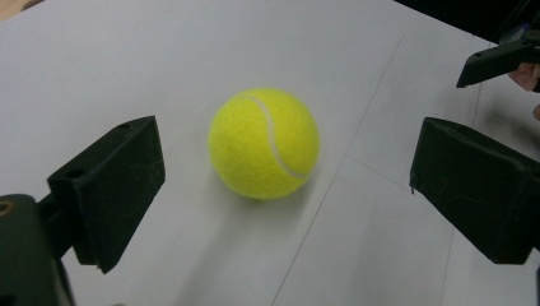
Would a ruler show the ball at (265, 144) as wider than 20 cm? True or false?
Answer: false
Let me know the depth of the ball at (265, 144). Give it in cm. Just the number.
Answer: 13.9
